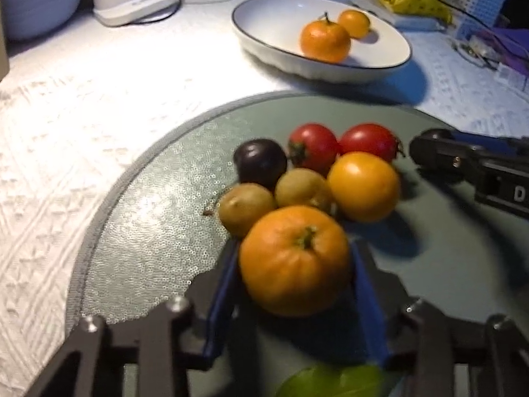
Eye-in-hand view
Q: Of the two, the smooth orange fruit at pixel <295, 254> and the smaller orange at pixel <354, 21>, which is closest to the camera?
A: smooth orange fruit
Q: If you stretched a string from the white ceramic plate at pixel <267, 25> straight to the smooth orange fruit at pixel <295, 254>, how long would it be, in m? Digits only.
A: 0.262
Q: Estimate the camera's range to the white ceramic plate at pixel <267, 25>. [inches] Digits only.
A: 11.1
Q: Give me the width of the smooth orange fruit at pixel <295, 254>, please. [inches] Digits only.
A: 1.6
